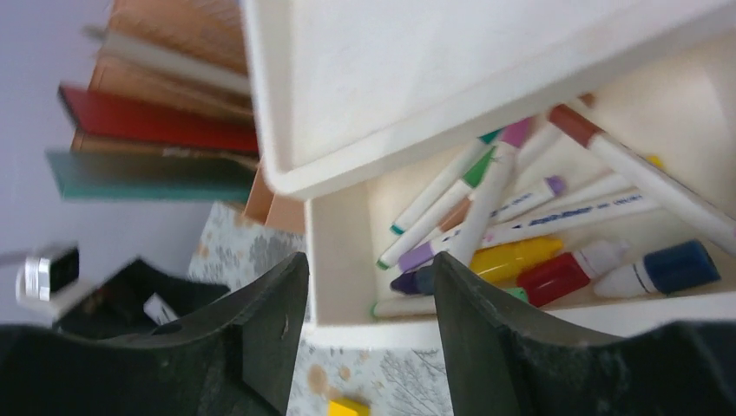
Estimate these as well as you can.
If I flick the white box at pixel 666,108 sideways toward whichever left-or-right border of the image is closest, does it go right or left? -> right
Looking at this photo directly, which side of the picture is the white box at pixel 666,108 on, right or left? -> right
